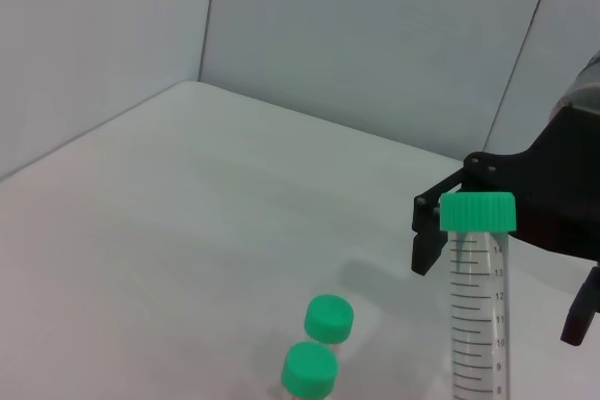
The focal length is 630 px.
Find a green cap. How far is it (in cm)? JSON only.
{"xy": [310, 364], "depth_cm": 24.5}
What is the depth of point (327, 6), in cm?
80.3
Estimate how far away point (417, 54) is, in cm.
79.9
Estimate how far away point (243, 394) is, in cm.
38.1
